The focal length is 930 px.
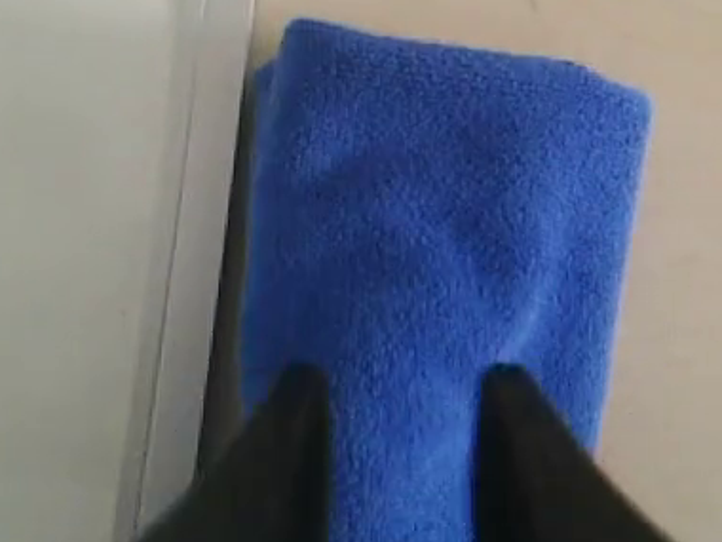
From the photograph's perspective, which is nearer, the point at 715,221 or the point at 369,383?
the point at 369,383

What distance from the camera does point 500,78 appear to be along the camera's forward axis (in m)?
0.164

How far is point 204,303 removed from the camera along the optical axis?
193 millimetres

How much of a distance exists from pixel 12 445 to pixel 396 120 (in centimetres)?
9.7

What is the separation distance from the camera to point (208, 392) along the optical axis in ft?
0.642

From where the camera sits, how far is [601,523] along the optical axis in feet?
0.259

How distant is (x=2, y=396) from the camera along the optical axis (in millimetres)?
189

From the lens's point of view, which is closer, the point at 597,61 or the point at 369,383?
the point at 369,383

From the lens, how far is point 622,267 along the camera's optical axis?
17.7cm

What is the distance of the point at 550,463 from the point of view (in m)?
0.089

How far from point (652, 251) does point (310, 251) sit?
8.9cm

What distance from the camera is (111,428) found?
7.54 inches

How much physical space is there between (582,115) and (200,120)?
0.077 metres

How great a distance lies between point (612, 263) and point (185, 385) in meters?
0.088

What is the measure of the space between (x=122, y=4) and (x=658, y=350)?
0.450ft

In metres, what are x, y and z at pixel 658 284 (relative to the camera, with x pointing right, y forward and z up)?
(0.067, 0.209, -0.003)

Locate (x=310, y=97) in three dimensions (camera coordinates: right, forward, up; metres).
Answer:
(-0.009, 0.162, 0.030)

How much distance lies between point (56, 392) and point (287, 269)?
6.0cm

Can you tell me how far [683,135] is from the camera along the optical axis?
0.687ft

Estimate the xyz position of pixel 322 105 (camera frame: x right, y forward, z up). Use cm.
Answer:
(-0.7, 16.2, 2.9)
